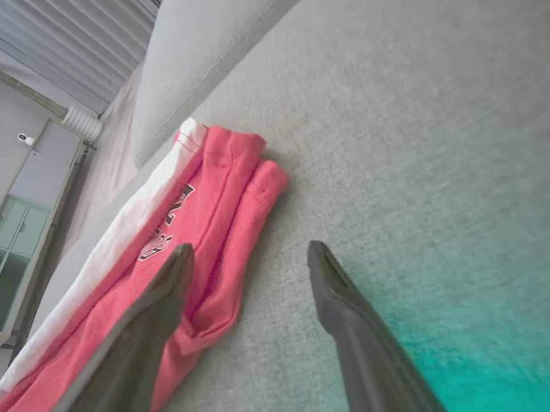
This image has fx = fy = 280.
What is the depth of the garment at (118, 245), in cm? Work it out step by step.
True size ≈ 21.8 cm
Edges: (26, 375), (204, 126)
Apparent size = √((204 − 26)² + (375 − 126)²) = 306 px
Distance = focal length × true size ÷ apparent size = 280 × 21.8 ÷ 306 = 19.9 cm
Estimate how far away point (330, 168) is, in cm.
12.3
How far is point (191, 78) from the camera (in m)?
0.466
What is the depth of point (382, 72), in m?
0.123
